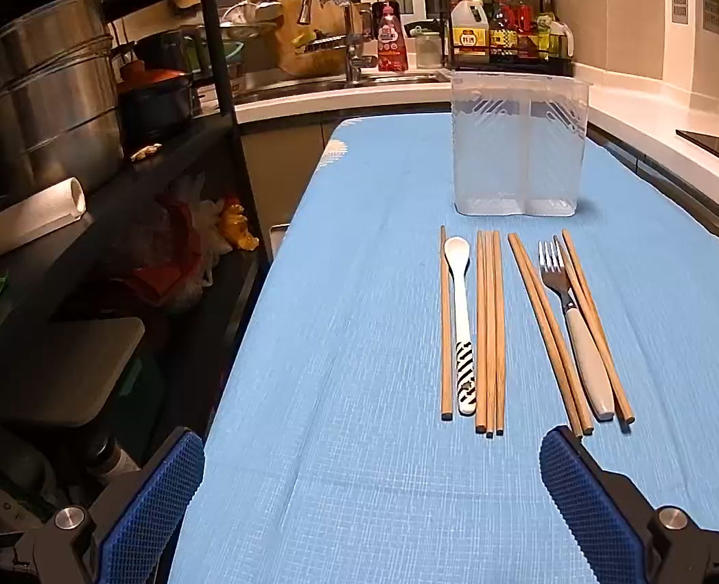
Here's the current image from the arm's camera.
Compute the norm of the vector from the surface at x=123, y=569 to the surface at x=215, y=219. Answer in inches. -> 42.6 inches.
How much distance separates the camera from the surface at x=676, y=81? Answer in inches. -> 33.8 inches.
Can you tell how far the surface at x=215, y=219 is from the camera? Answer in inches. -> 41.8 inches.
